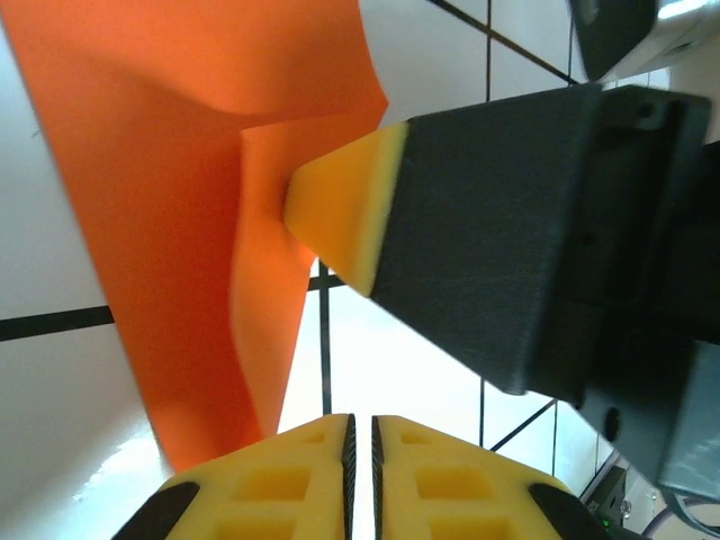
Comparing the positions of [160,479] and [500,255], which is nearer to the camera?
[500,255]

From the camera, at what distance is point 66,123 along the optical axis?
3.34 inches

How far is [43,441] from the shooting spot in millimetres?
86

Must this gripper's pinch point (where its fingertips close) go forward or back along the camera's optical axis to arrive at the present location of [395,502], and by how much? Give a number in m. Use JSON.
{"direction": "back", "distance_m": 0.034}

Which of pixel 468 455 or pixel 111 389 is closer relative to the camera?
pixel 468 455

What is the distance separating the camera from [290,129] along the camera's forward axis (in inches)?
4.76

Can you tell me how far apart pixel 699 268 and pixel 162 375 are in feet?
0.36

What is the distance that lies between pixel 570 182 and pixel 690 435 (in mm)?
44

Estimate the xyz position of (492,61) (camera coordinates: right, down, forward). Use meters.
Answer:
(0.060, -0.095, 0.198)

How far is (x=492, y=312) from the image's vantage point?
8.2 centimetres

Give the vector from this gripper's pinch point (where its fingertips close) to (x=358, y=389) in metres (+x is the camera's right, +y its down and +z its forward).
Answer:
(-0.001, 0.005, 0.057)

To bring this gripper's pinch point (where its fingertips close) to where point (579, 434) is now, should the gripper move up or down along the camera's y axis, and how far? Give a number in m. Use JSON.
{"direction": "down", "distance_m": 0.088}

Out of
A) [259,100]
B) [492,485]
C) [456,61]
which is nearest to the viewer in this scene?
[492,485]

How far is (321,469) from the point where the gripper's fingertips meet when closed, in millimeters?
26

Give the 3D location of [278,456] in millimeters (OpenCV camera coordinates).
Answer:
(-13, 30, 73)

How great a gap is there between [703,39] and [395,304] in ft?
0.34

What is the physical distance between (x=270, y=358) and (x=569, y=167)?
8.7cm

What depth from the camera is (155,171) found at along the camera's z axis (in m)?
0.10

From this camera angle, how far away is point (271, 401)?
124 mm

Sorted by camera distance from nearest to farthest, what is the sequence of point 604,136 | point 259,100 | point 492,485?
point 492,485
point 604,136
point 259,100

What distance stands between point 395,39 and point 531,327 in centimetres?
11.5

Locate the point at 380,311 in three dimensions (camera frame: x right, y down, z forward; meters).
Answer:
(0.008, 0.013, 0.155)

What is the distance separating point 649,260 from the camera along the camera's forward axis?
8.2cm

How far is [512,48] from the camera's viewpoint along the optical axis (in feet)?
0.69

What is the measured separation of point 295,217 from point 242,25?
0.162 feet

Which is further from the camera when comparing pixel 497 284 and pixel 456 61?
pixel 456 61

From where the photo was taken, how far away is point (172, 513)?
5.8cm
